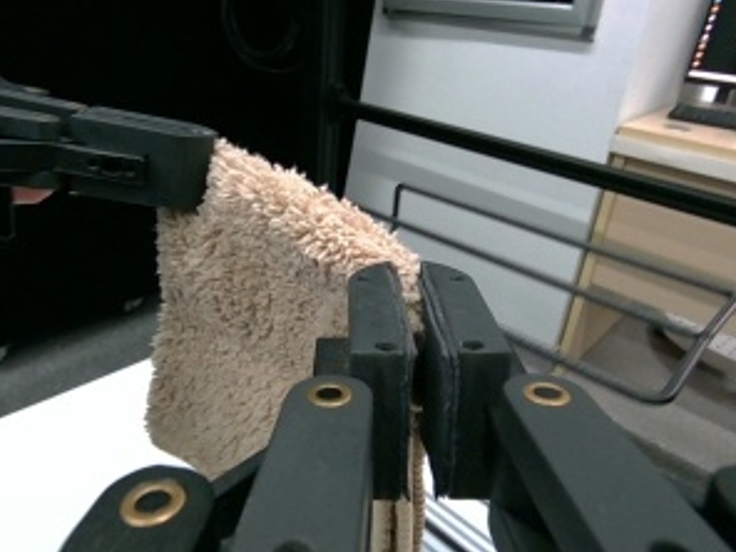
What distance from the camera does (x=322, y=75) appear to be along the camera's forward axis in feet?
4.66

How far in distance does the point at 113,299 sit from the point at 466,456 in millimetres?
1754

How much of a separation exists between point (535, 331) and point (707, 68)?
33.65 inches

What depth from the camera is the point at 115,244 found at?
5.160ft

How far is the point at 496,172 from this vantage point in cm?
151.9

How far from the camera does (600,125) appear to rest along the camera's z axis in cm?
127.6

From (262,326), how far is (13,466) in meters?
0.40

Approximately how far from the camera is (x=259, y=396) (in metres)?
0.18

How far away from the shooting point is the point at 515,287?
1.59 meters

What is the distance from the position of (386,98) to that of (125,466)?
1.44m

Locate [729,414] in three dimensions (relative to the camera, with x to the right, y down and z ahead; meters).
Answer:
(1.007, 0.384, 1.511)

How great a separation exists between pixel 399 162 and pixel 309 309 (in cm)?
163.5

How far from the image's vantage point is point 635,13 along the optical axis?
1163 mm

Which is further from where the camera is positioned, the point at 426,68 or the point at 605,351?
the point at 605,351

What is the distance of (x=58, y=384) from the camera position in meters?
1.45

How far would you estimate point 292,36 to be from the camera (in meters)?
1.48

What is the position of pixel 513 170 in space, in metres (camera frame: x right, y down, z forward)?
(0.397, -0.289, 1.480)

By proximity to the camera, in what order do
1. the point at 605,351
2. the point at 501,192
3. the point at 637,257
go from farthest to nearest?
the point at 605,351
the point at 501,192
the point at 637,257

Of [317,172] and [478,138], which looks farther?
[317,172]

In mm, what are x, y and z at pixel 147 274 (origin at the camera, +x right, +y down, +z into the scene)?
(-695, -4, 1695)

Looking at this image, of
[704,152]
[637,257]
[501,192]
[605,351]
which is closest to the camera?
[704,152]

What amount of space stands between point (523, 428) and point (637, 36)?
135.4 cm

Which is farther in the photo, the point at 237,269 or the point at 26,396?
the point at 26,396
